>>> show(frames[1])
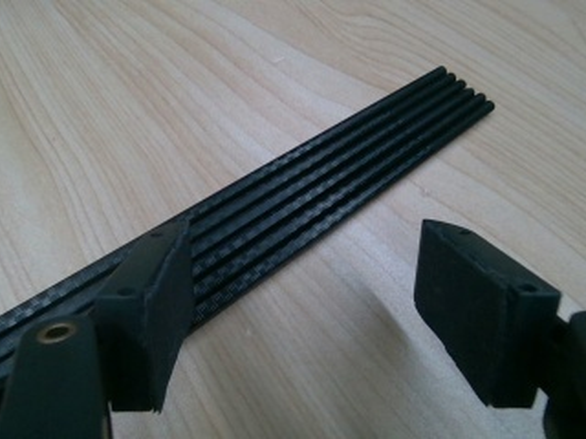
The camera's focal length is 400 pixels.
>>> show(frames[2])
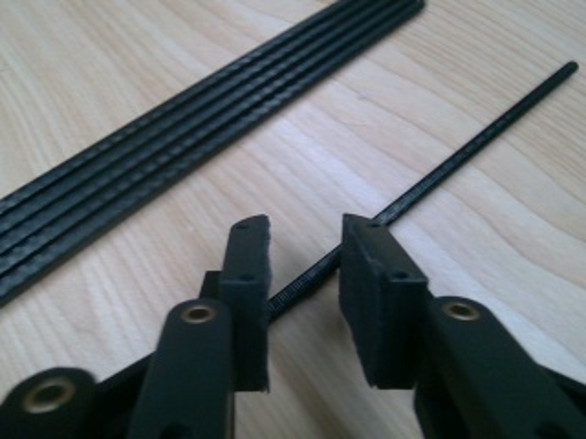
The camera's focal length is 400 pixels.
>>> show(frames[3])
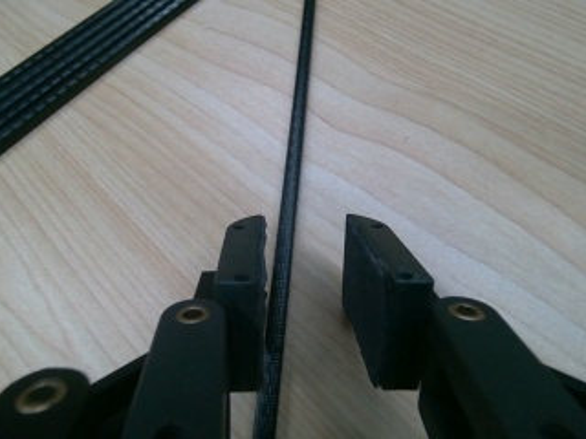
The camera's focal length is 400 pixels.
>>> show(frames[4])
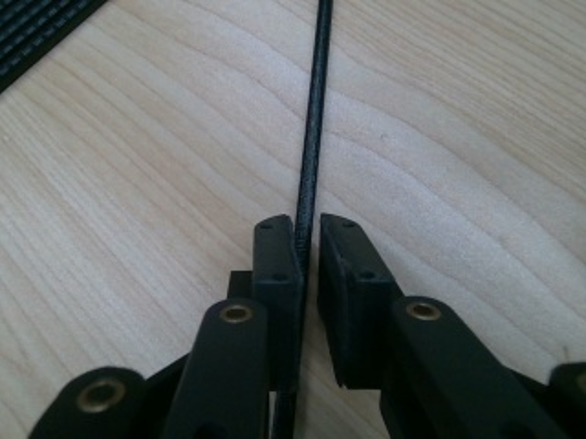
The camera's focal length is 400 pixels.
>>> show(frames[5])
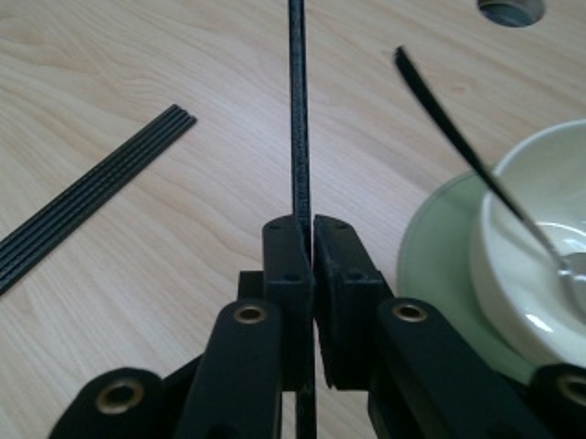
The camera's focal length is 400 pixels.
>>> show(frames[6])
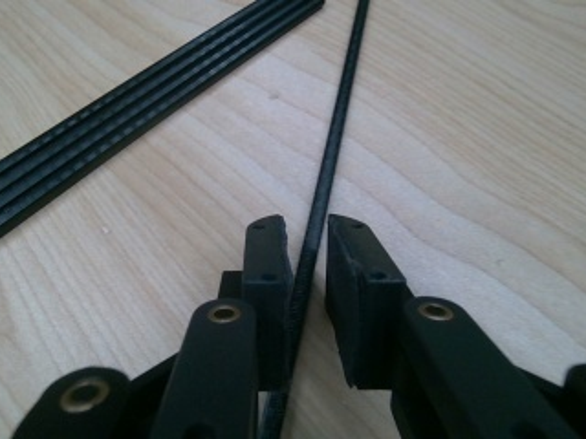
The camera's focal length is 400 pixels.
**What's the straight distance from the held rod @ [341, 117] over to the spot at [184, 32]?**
Taking depth into account, the held rod @ [341, 117] and the spot at [184, 32] are 0.073 meters apart.

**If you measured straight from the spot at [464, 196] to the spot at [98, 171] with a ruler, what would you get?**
The estimated distance from the spot at [98, 171] to the spot at [464, 196] is 0.120 meters.

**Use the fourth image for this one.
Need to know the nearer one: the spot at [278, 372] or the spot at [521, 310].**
From the camera's viewpoint, the closer of the spot at [278, 372] and the spot at [521, 310] is the spot at [278, 372].

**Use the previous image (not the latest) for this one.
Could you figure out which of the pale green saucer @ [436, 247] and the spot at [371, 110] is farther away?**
Of the pale green saucer @ [436, 247] and the spot at [371, 110], the camera is farther from the spot at [371, 110].

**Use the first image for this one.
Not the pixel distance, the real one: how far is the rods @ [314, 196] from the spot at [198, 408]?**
In the real scene, the rods @ [314, 196] and the spot at [198, 408] are separated by 0.070 meters, point to point.

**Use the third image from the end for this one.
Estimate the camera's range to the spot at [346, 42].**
Along the camera's viewing axis, the spot at [346, 42] is 0.132 meters out.

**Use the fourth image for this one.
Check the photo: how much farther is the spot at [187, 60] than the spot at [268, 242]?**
The depth of the spot at [187, 60] exceeds that of the spot at [268, 242] by 0.046 meters.

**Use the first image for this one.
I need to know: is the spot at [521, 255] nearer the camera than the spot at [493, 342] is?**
No.

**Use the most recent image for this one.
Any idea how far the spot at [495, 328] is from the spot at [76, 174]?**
The estimated distance from the spot at [76, 174] to the spot at [495, 328] is 0.135 meters.

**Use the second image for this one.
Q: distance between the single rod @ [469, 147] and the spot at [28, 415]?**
The distance separating the single rod @ [469, 147] and the spot at [28, 415] is roughly 0.132 meters.

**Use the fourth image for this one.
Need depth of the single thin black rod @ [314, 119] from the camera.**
As far as I can tell, the single thin black rod @ [314, 119] is 0.124 meters from the camera.

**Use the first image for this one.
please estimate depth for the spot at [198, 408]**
The distance between the camera and the spot at [198, 408] comes out to 0.102 meters.

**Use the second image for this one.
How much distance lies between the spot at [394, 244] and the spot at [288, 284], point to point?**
distance from the spot at [394, 244] to the spot at [288, 284] is roughly 0.040 meters

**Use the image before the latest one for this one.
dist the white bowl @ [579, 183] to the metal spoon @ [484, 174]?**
In the real scene, the white bowl @ [579, 183] and the metal spoon @ [484, 174] are separated by 0.077 meters, point to point.

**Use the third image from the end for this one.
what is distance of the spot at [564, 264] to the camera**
The image puts the spot at [564, 264] at a depth of 0.115 meters.

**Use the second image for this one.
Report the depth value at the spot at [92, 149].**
The scene depth at the spot at [92, 149] is 0.124 meters.

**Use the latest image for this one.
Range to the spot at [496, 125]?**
The distance between the camera and the spot at [496, 125] comes out to 0.141 meters.

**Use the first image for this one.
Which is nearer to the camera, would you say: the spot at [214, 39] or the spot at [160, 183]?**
Of the spot at [160, 183] and the spot at [214, 39], the one nearer the lens is the spot at [160, 183].

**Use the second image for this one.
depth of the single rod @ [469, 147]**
The distance between the camera and the single rod @ [469, 147] comes out to 0.131 meters.

